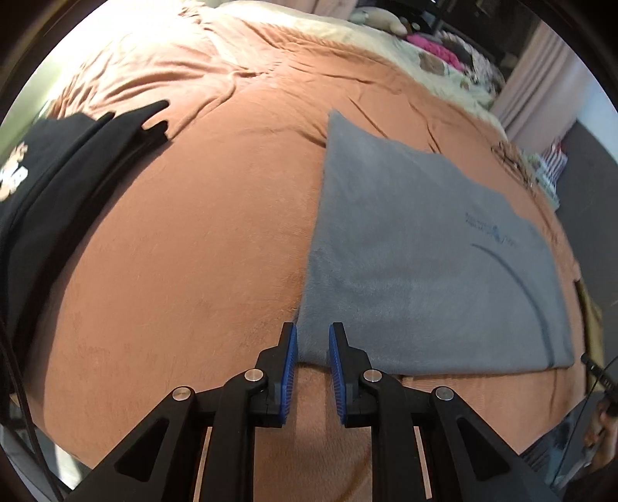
Need depth of the rust-orange bed cover seen at (193,239) from the camera. (Unit: centimetres) Answer: 17.0 cm
How much distance lies between the folded grey fleece garment seen at (417,263) and the rust-orange bed cover seen at (193,239), point to point? (Unit: centimetres) Answer: 19.5 cm
Can you tell how far the folded grey fleece garment seen at (417,263) is from the camera? (Unit: centimetres) Answer: 20.5 cm
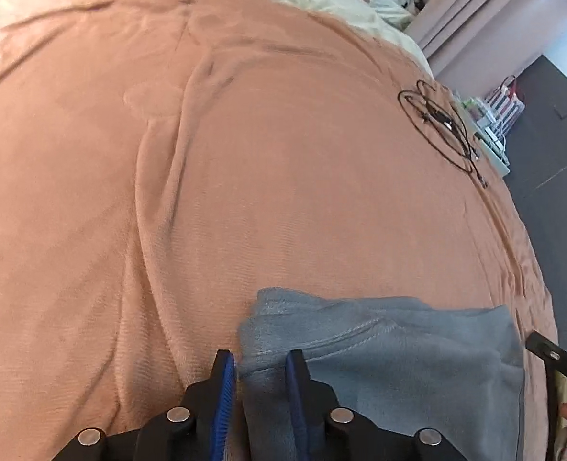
Need depth of the folded grey-blue fleece garment seen at (379,372) from the camera. (Unit: centimetres) Answer: 14.2 cm
How much distance lies between pixel (275,452) and the salmon-pink fleece blanket seen at (63,189), point to point? (Unit: centimetres) Answer: 16.7 cm
Can you tell how far the salmon-pink fleece blanket seen at (63,189) is from the camera? (Unit: centimetres) Answer: 12.5 cm
